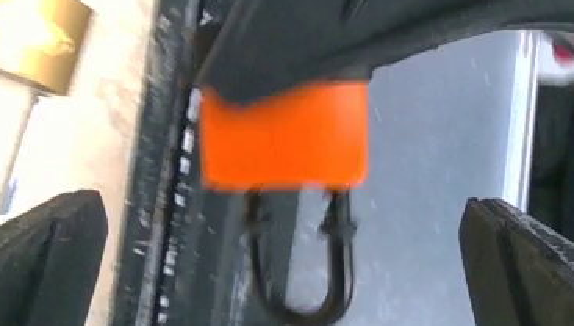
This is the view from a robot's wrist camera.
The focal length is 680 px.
Query: Judging from the image, how far is the surface at <194, 240> from the shackle located at <301, 270>, in cm? Answer in JSON.
Result: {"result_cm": 10.7}
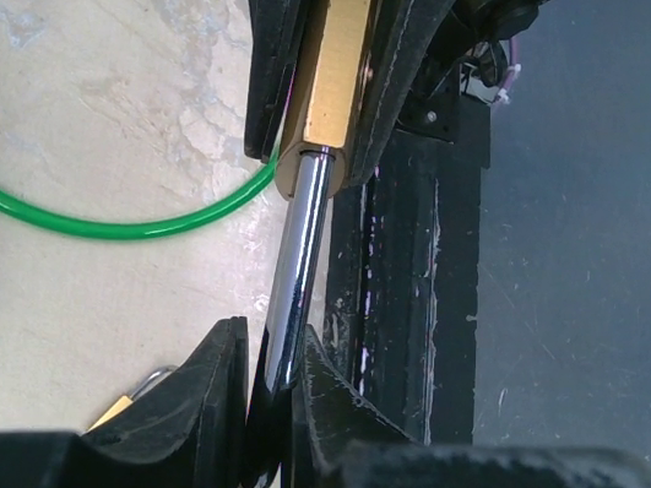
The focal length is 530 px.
Query: Judging from the image, how far is the surface at <554, 119> from the chrome shackle located at <297, 278>, in cm? Answer in JSON.
Result: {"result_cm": 54.9}
